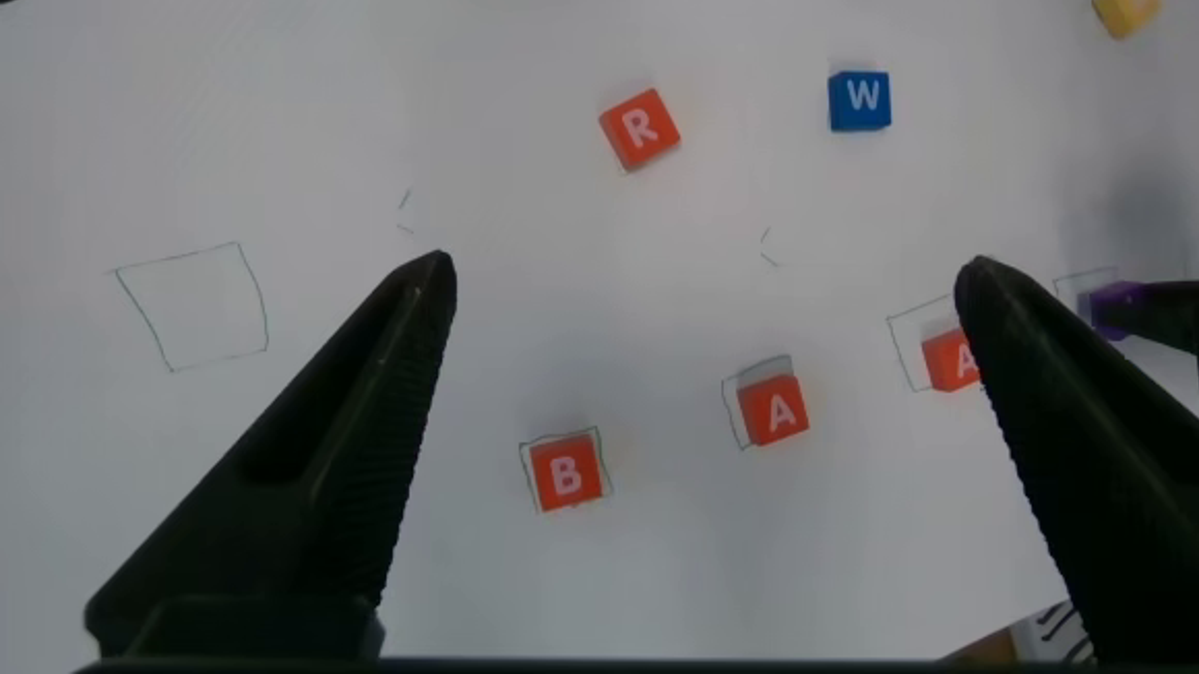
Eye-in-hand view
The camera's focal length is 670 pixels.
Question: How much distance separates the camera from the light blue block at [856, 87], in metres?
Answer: Maybe 0.360m.

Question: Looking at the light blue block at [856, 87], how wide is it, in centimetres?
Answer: The light blue block at [856, 87]: about 3.3cm.

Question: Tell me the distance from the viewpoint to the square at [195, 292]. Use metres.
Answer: About 0.291m from the camera.

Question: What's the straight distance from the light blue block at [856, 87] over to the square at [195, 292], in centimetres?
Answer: ~33.8cm

